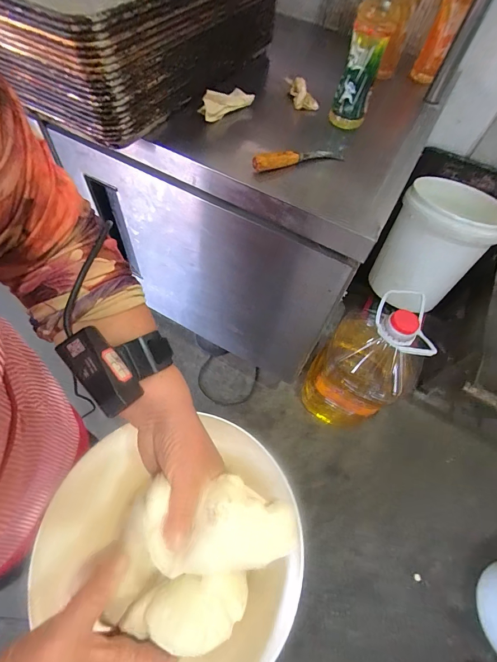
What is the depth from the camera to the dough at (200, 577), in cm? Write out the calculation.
Opposite edges: (239, 476), (156, 644)
Real size parallel to the image plane ≈ 15.1 cm
Apparent size = √((239 - 156)² + (644 - 476)²) = 187 px
Focal length ≈ 320 px
Depth = focal length · real size / apparent size = 320 · 15.1 / 187 = 25.8 cm
